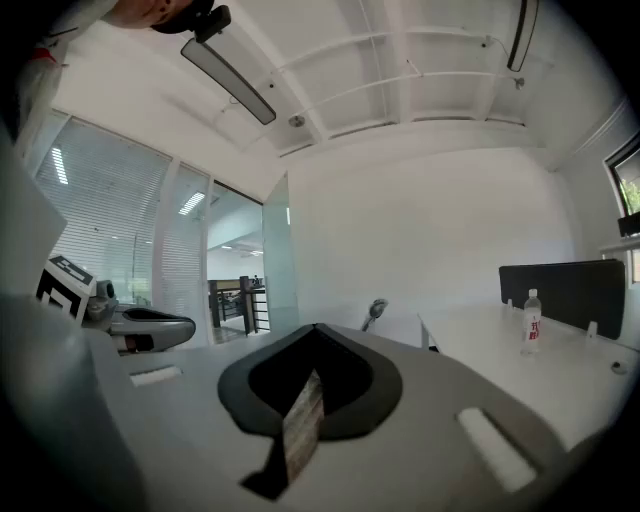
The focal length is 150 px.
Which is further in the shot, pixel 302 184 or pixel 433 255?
pixel 302 184

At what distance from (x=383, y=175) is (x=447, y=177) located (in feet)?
2.629

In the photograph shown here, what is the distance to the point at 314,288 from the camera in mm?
1956

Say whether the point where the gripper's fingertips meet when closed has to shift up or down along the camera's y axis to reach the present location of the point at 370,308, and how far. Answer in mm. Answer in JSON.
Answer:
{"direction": "down", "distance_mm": 440}

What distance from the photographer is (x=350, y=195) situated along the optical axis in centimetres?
188.9

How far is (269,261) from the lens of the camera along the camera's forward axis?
1.806 meters

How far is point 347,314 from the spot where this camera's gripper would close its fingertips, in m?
1.826

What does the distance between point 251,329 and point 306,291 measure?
63.36 inches

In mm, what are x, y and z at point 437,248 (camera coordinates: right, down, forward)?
(1298, -26, 1390)

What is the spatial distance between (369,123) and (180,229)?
2932mm

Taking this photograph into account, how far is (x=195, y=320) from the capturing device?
996 millimetres

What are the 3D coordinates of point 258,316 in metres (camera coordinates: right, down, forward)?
(-1.142, 1.251, 2.613)

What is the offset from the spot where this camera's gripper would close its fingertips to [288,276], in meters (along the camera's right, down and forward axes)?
(-0.273, 0.186, 1.262)

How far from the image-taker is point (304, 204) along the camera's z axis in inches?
85.36

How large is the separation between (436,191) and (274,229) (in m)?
1.947

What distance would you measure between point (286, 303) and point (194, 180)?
5.037 ft

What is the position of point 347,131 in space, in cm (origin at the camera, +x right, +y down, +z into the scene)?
(48.8, -201.5, 212.0)

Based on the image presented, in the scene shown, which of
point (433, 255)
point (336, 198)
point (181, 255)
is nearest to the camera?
point (181, 255)

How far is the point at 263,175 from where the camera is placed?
214.8 centimetres

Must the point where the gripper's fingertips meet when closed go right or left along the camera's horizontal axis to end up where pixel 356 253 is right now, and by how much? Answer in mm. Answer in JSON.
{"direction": "right", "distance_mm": 465}

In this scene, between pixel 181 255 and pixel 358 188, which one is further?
pixel 358 188

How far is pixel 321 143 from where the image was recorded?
223.4 centimetres

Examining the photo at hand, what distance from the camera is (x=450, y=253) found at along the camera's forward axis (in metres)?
1.320

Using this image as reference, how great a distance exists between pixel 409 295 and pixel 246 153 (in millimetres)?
2814

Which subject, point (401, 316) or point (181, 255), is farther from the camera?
point (401, 316)

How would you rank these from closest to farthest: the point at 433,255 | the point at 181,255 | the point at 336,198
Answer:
1. the point at 181,255
2. the point at 433,255
3. the point at 336,198

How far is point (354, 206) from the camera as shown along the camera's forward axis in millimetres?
1850
